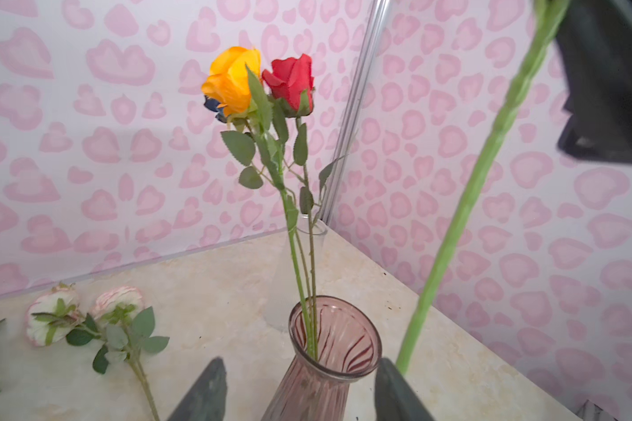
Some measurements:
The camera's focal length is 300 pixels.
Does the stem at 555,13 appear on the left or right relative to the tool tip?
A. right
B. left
A
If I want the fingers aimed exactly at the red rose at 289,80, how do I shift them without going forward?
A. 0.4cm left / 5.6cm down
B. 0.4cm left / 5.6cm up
B
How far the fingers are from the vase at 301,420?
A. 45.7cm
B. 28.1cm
B
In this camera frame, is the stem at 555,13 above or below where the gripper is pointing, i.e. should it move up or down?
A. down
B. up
B
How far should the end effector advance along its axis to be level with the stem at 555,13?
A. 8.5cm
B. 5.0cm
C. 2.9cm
B
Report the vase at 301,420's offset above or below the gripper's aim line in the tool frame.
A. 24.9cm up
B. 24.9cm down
B
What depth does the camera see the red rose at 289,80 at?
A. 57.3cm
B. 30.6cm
B
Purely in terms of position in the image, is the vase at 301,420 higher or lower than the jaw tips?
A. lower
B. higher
A
